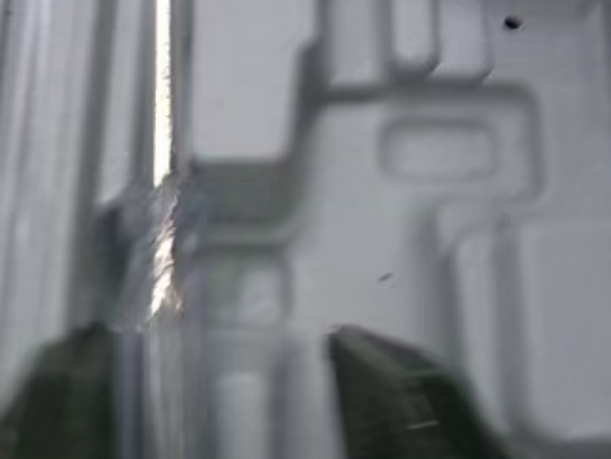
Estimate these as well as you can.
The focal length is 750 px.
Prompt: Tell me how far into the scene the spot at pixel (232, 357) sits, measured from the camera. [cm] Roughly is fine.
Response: 11 centimeters

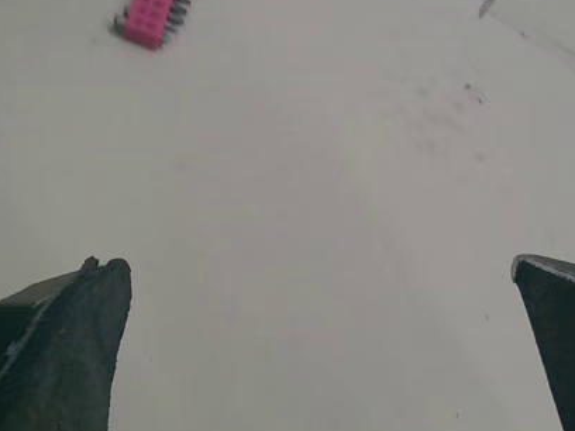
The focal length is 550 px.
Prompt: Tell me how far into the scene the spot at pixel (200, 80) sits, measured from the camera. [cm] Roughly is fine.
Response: 25 centimeters

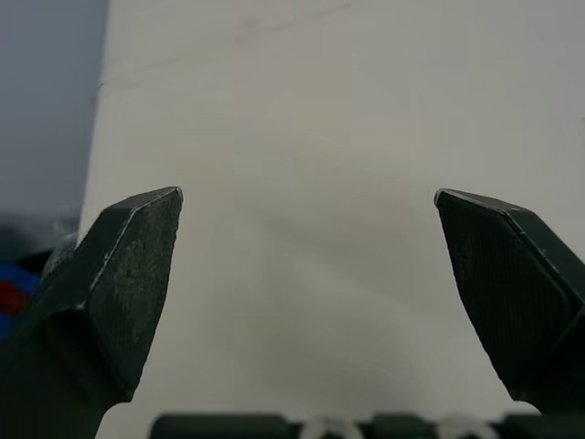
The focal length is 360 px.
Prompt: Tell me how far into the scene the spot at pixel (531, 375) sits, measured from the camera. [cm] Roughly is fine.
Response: 6 centimeters

